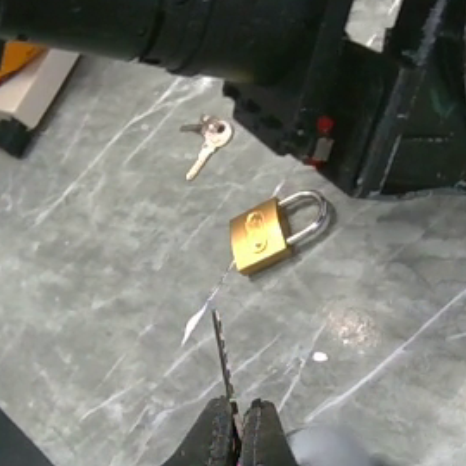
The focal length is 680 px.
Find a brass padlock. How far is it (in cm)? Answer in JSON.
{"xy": [263, 239], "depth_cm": 36.7}
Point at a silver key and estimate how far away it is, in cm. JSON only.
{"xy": [216, 133], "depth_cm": 43.5}
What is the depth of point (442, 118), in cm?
26.6
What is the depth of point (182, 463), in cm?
10.4
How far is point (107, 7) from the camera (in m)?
0.21
